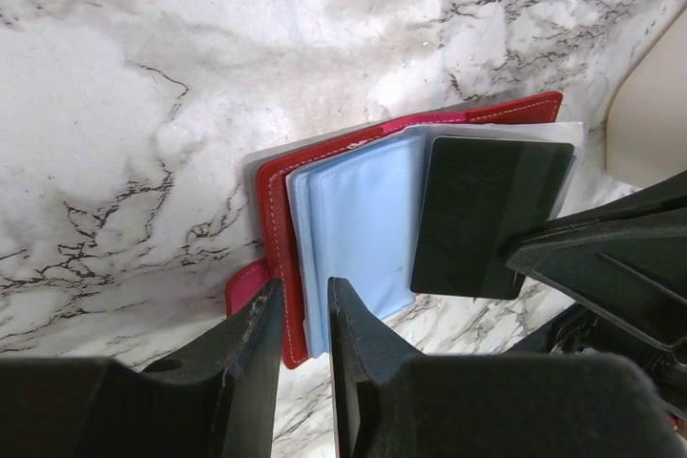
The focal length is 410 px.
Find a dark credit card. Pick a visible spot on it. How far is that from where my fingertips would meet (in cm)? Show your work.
Where the fingertips would meet: pixel (308, 286), depth ≈ 14.9 cm
Dark credit card: pixel (490, 215), depth ≈ 18.2 cm
Ahead = object depth - fingertip depth = 18.2 - 14.9 = 3.3 cm
Right of the fingertips ≈ 7.9 cm
Down from the fingertips ≈ -2.7 cm
Straight-line distance = √(ahead² + right² + down²) = √(3.3² + 7.9² + (-2.7)²) = 9.0 cm
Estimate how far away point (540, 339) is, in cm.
42.0
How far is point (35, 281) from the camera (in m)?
0.12
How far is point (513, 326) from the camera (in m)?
0.36
